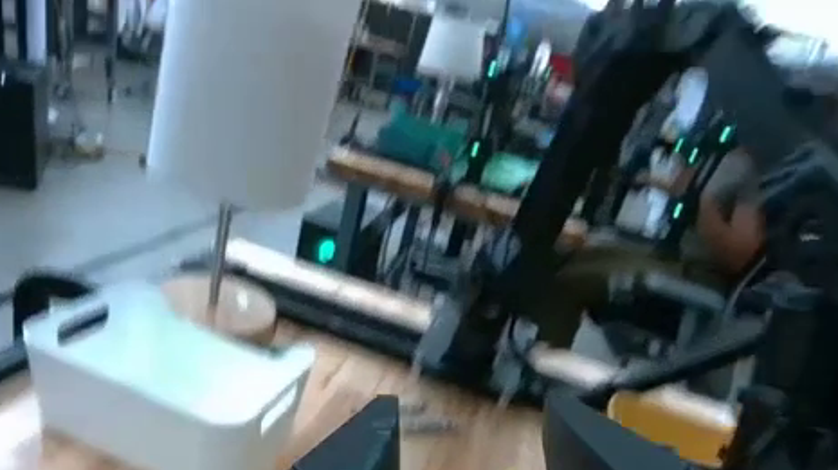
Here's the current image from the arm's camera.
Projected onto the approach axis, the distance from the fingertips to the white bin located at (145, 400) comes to 27cm.
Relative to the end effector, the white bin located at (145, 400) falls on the left.
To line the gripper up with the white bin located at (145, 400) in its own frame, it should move 21cm to the left and 14cm down.
